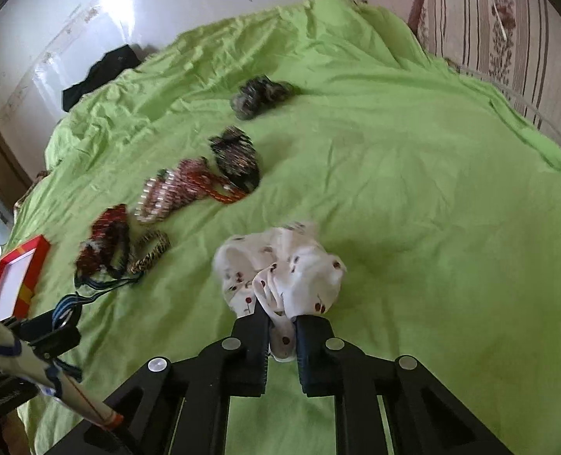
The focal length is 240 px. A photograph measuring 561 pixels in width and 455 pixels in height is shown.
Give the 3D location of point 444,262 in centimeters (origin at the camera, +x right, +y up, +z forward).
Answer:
(11.6, -2.4, 13.9)

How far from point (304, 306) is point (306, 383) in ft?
0.12

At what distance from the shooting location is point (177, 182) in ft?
0.84

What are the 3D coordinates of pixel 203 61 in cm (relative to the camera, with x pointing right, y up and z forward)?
(-16.5, 36.3, 40.7)

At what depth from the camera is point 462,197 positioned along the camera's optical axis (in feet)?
0.55

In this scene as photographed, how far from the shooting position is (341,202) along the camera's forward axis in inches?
7.72

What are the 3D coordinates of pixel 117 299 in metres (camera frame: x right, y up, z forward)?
(-0.160, -0.070, 0.188)

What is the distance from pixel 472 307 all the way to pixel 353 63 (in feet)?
1.28

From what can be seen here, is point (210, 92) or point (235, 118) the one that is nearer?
point (235, 118)

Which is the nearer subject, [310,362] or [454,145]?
[310,362]

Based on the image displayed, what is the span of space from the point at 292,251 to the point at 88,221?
0.36 m

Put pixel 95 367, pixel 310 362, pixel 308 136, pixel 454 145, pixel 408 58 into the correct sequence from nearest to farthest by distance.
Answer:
1. pixel 310 362
2. pixel 95 367
3. pixel 454 145
4. pixel 308 136
5. pixel 408 58

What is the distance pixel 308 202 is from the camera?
20.6cm

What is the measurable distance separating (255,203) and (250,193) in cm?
2.0

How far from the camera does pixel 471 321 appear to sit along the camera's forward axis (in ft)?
0.35

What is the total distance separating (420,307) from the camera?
0.412 ft

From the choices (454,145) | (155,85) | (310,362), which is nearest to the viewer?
(310,362)

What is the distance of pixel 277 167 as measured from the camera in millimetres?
254

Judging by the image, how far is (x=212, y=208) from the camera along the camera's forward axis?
0.784 feet

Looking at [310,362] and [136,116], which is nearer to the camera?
[310,362]

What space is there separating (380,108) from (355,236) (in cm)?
21.3

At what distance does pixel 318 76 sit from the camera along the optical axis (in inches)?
13.72

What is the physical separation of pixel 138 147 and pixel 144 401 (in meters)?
0.49
